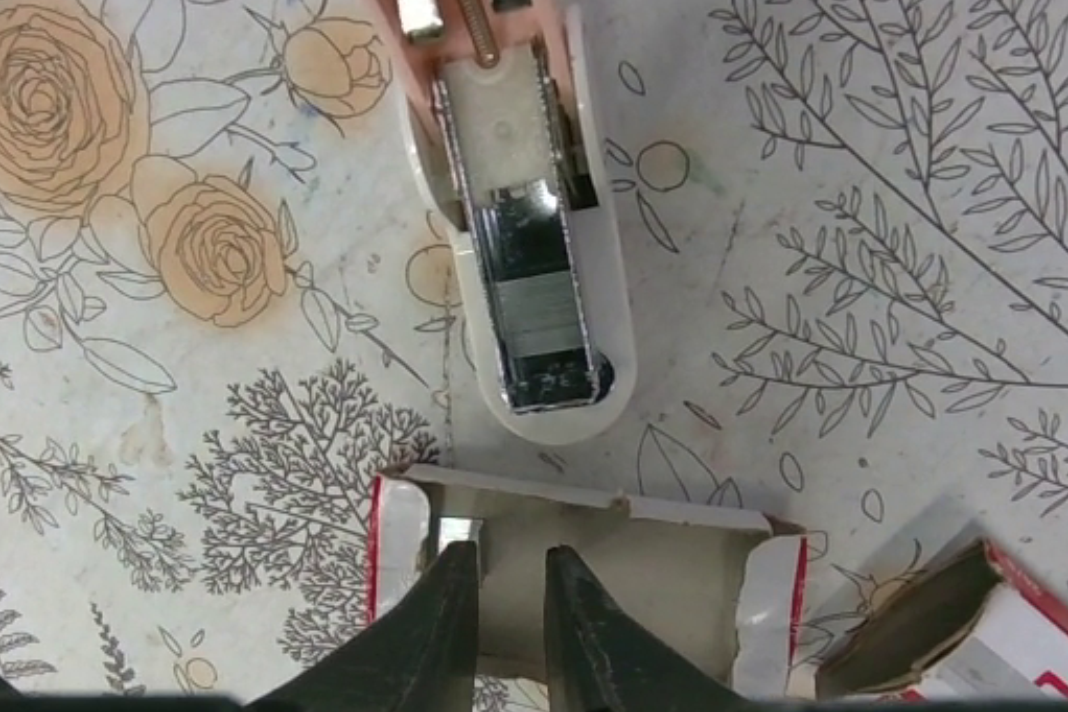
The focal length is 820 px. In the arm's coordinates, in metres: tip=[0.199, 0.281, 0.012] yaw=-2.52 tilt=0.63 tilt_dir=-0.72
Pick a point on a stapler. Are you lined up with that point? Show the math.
Stapler: pixel (511, 268)
Where the gripper would land if lowered vertically: (513, 557)
Gap right in the image ~ 0.003 m
Gap up in the image ~ 0.053 m
Image right, in the arm's axes = (cos(yaw), sin(yaw)) = (cos(-2.52), sin(-2.52)) = (-0.813, -0.582)
Image up, in the arm's axes = (-sin(yaw), cos(yaw)) = (0.582, -0.813)
Move = gap right * image right + gap up * image up = 0.003 * (-0.813, -0.582) + 0.053 * (0.582, -0.813) = (0.028, -0.045) m
New position = tip + move = (0.199, 0.281) + (0.028, -0.045) = (0.227, 0.236) m
Length of the move = sqrt(0.028**2 + (-0.045)**2) = 0.053 m
Lined up (within 0.02 m)? 0.053 >= 0.02, so no
